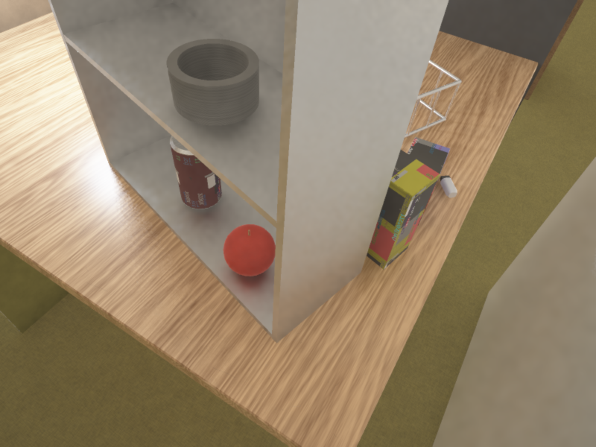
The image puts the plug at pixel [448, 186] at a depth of 0.75m.
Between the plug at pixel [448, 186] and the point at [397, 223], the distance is 0.23m.
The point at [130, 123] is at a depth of 0.72m.
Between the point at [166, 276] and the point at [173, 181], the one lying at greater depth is the point at [173, 181].
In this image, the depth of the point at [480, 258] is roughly 1.86m.
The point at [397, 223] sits 0.57m from the camera.
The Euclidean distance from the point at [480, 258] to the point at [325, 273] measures 1.53m.
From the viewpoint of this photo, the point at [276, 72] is 0.54m away.
